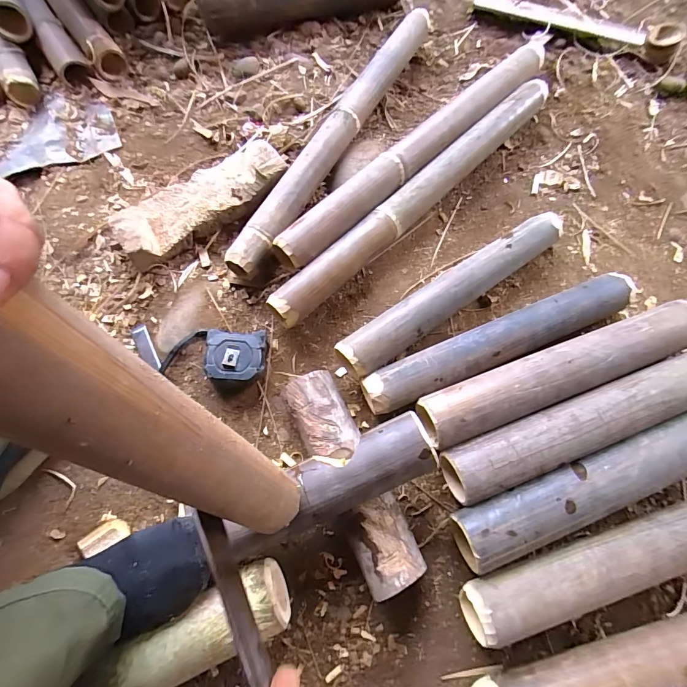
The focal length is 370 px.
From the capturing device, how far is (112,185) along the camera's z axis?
645 millimetres

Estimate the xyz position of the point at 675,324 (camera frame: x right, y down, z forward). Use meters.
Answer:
(0.448, -0.026, 0.499)

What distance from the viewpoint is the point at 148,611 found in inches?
14.54

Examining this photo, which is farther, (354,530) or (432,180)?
(432,180)

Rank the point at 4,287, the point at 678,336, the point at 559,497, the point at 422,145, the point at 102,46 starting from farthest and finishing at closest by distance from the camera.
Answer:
the point at 102,46
the point at 422,145
the point at 678,336
the point at 559,497
the point at 4,287

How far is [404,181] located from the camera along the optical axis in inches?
23.95

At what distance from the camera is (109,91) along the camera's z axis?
2.322 ft

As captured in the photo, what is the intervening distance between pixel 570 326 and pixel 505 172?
0.33 meters

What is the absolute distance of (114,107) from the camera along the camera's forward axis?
70.5cm

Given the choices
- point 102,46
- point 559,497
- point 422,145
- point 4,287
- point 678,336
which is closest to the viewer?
point 4,287

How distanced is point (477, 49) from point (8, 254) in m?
0.97

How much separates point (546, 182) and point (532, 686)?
73.0cm

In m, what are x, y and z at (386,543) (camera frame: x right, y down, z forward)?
(0.049, 0.227, 0.421)

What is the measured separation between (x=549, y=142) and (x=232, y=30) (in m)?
0.66

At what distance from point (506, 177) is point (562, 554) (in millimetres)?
604

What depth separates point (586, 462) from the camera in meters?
0.45

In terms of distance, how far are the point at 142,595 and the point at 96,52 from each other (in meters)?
0.89

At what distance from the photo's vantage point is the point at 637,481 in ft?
1.41

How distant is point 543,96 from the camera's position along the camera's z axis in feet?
2.25

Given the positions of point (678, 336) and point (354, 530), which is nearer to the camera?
point (354, 530)

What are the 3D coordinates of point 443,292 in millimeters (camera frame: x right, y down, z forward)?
(141, -72, 519)

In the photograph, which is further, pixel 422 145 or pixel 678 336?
pixel 422 145

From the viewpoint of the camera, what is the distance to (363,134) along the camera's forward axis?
69.4 cm
